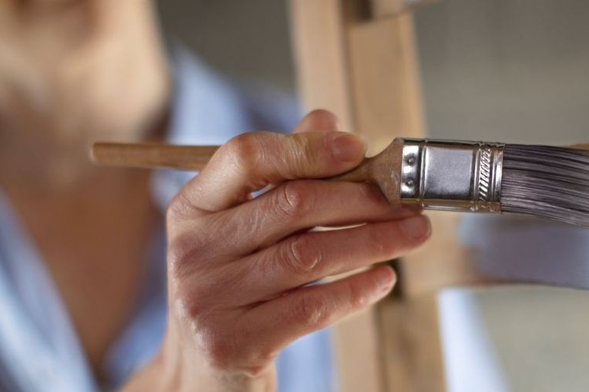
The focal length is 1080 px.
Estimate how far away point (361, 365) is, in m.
0.62
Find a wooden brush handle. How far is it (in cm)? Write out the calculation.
Location: (201, 155)
Edge pixels: (94, 152), (399, 170)
Size in pixels = √((399 - 94)² + (170 - 152)²) = 306 px
True size ≈ 14.0 cm
Depth = focal length × true size / size in pixels = 1080 × 14.0 / 306 = 49.4 cm
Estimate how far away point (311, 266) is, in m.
0.46
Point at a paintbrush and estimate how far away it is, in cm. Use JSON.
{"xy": [462, 178], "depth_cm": 44.3}
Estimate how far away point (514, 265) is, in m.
0.51
